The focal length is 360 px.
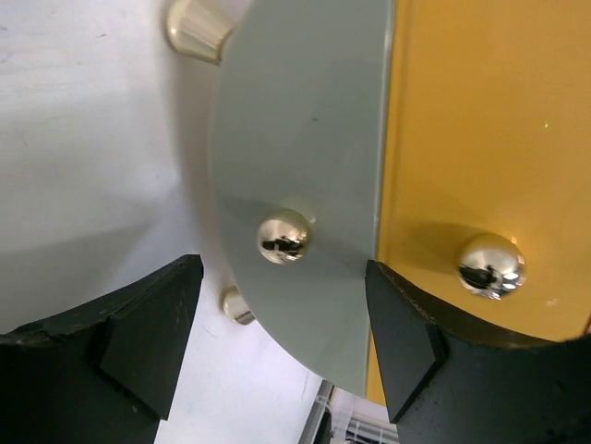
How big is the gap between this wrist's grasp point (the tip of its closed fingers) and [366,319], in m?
0.05

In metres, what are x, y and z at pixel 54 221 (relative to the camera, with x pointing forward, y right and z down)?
(0.116, -0.078, -0.001)

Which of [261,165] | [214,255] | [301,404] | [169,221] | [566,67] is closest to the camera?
[566,67]

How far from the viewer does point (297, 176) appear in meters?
0.14

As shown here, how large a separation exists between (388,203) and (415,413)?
0.07m

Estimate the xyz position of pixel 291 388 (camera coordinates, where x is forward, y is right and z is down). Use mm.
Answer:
(393, -5, 176)

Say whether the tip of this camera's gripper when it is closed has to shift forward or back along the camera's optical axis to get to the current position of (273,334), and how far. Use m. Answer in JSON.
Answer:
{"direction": "forward", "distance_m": 0.048}

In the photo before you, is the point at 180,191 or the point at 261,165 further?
the point at 180,191

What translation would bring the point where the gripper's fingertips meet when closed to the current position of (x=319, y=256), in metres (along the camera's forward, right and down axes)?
(0.009, 0.017, -0.003)

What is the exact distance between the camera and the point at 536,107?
4.16 inches

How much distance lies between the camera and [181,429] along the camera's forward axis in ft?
0.66

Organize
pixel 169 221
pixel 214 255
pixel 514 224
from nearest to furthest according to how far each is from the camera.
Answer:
pixel 514 224, pixel 169 221, pixel 214 255

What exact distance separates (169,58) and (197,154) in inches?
1.81

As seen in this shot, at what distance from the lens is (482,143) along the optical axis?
0.377ft

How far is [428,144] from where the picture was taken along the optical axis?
121 millimetres

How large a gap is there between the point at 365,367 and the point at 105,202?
14.1 centimetres

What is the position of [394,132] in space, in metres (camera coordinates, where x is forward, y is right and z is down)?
(0.123, 0.034, -0.032)

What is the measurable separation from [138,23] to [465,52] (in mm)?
118

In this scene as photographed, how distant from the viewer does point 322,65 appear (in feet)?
0.40

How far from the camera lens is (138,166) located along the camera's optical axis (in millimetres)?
148

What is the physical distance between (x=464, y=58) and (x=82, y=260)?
0.465 feet

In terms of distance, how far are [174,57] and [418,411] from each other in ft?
0.53

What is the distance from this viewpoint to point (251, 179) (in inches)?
6.01

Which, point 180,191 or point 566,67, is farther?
point 180,191

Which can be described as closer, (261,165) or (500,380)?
(500,380)

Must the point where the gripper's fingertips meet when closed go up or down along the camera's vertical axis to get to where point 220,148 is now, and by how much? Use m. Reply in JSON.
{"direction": "up", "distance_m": 0.049}

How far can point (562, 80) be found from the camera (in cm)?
10.1
